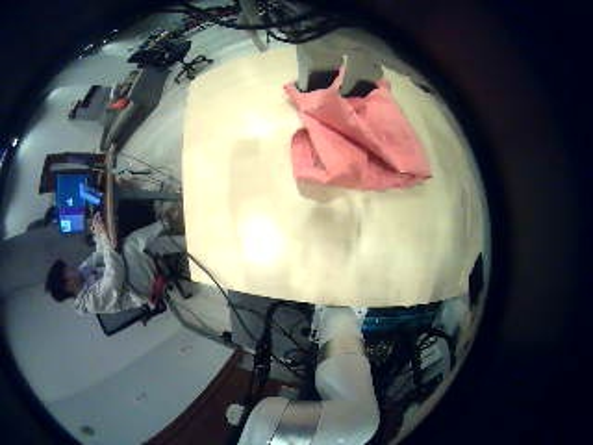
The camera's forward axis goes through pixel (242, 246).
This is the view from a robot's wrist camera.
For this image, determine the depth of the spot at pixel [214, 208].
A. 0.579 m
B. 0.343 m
B.
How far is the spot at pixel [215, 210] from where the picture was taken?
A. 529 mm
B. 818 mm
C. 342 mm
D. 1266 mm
C.
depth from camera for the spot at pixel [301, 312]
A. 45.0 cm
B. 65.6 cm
A.
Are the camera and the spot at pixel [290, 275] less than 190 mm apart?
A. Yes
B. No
B.
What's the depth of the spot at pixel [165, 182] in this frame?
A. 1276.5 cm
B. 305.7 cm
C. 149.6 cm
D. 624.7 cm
C.
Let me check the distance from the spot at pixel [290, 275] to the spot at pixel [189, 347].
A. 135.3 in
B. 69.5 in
B.
